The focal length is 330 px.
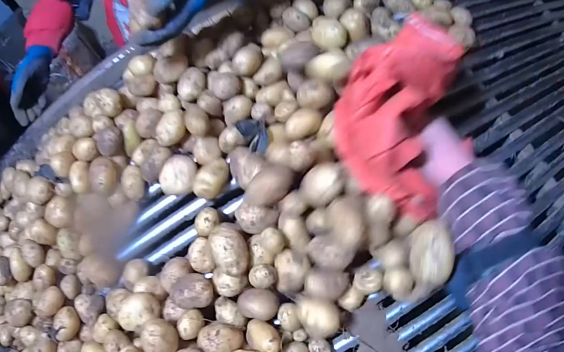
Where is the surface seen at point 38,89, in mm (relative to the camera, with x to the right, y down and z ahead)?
(-493, -193, 522)

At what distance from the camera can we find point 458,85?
0.46 meters

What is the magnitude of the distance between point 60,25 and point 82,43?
2.004 feet

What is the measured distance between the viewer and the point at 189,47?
1.576 feet

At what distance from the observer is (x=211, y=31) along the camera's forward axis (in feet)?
1.60

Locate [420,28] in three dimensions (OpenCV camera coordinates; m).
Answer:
(0.155, -0.182, 0.345)

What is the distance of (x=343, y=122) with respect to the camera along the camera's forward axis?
340 millimetres

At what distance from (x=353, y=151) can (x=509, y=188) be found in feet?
0.54

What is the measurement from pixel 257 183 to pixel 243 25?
29.9 cm

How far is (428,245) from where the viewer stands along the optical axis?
11.73 inches

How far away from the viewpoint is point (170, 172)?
424mm

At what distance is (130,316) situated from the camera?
13.36 inches

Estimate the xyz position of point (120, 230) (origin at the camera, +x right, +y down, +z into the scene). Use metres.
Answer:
(-0.239, 0.071, 0.445)

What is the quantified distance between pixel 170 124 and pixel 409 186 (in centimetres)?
30.1

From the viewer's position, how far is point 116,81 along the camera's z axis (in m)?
0.54

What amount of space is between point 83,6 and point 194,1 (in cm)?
40.7

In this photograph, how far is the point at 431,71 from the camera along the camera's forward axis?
27.1 centimetres
